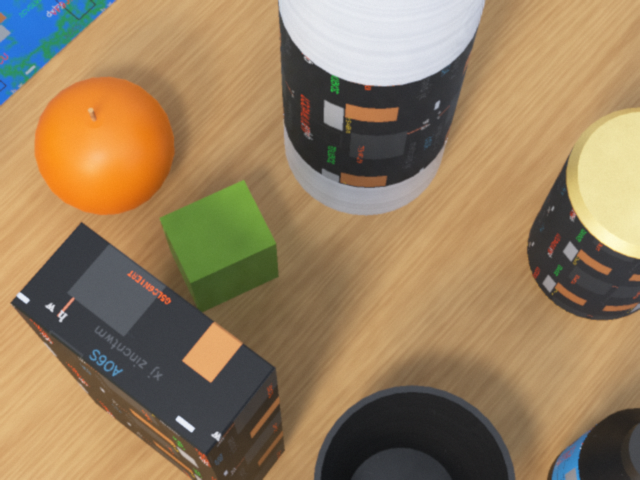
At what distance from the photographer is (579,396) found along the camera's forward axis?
60.6 centimetres

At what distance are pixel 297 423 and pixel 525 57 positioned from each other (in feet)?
0.804

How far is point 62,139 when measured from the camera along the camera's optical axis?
583 mm

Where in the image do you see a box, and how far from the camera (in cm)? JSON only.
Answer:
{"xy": [155, 361], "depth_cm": 41.9}

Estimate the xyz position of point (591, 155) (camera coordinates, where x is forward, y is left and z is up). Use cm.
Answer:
(53.1, -12.2, 3.8)

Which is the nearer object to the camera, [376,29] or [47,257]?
[376,29]

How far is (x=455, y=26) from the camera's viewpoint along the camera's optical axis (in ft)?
1.519

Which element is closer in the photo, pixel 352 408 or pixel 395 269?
pixel 352 408

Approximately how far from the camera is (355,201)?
2.032 feet

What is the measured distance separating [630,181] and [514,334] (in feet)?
0.404

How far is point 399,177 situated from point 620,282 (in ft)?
0.394

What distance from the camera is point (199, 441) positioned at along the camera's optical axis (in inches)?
16.15

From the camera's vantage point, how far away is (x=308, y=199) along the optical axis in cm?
64.0

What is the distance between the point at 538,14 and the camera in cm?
67.9

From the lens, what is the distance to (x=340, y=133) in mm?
544

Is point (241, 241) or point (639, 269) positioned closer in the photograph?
point (639, 269)

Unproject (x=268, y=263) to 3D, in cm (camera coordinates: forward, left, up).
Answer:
(59.7, 2.6, -1.2)

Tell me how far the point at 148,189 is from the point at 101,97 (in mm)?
52
